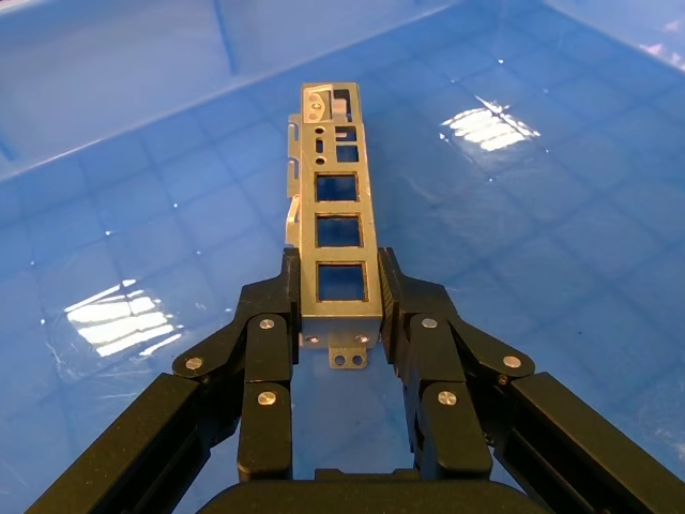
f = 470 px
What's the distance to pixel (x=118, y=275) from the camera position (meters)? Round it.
It's roughly 0.20 meters from the lens.
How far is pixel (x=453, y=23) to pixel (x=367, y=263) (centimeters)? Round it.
It's about 21 centimeters.
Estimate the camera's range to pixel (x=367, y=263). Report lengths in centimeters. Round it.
I'd estimate 16 centimeters.
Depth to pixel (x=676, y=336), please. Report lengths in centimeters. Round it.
It's roughly 17 centimeters from the lens.
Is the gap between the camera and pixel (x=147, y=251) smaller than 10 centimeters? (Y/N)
N
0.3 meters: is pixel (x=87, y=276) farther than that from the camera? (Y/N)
N
